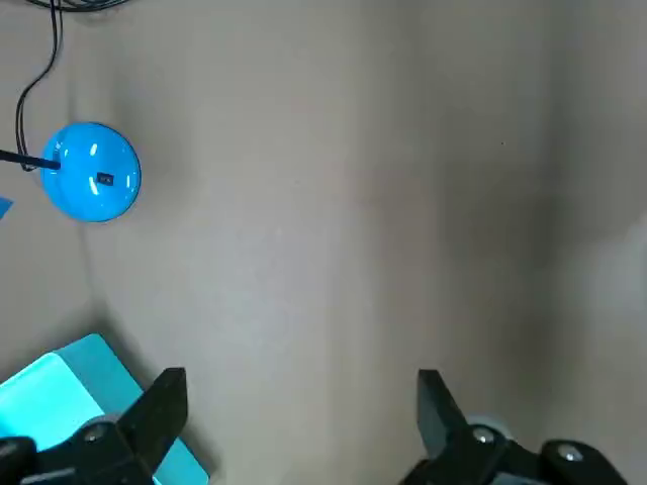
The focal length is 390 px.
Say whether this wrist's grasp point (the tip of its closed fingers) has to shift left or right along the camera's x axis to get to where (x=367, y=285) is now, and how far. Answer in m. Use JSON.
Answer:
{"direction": "right", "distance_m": 0.072}

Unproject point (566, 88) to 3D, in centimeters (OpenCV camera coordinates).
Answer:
(34.6, -22.9, 55.7)

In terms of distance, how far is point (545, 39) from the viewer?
21.58 inches

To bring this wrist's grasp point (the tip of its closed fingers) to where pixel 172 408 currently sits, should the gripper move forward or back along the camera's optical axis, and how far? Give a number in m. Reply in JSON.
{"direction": "back", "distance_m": 0.027}

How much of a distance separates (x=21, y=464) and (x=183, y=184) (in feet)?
1.713

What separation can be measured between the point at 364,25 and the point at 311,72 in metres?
0.097

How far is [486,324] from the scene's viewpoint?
60.2 centimetres

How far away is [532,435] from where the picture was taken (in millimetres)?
627

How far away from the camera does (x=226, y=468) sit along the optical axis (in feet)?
2.079

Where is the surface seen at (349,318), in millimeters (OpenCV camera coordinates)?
(37, 108, 601)

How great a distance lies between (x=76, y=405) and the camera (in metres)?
0.609

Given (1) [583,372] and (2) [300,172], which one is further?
(1) [583,372]

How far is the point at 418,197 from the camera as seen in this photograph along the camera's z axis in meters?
0.577

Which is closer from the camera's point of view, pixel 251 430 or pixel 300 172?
pixel 300 172

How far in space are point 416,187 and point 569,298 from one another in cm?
29.4

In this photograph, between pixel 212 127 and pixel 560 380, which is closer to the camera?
pixel 212 127

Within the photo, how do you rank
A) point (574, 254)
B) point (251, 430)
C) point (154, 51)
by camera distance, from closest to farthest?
point (154, 51) → point (574, 254) → point (251, 430)

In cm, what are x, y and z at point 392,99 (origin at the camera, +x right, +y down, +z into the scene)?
(9.6, -21.2, 55.8)

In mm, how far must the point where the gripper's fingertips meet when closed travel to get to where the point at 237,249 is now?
450

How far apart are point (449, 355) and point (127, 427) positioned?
572 mm

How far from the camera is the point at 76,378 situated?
0.512m

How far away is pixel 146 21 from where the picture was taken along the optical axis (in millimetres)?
543

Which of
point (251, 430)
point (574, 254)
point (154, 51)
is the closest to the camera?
point (154, 51)

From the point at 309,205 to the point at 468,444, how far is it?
0.500 metres

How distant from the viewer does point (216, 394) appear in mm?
617

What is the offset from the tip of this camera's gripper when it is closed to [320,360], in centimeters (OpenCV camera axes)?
(0.2, 12.4, 45.4)

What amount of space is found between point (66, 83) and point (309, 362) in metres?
0.541
